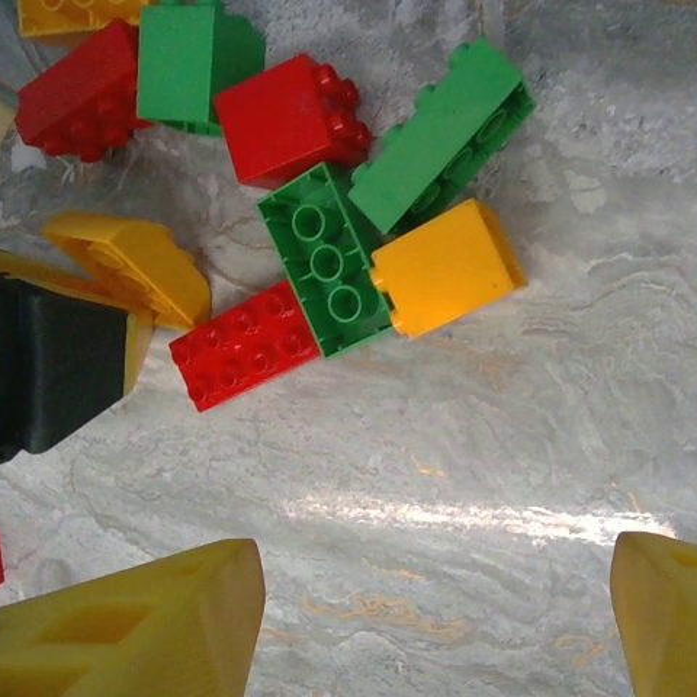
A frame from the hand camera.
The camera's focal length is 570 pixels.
A pointer held at the green brick seen at [466, 116] should indicate the green lego seen at [199, 50]. Which way in the image does it aim horizontally, left or right?
=> left
Looking at the front of a transparency of this image, is the green lego seen at [199, 50] on the right or left of the green brick seen at [466, 116]?
=> left
Picture a shutter sliding up over the image from the bottom. Which gets covered first: the yellow brick seen at [453, 265] or the green lego seen at [199, 50]?
=> the yellow brick
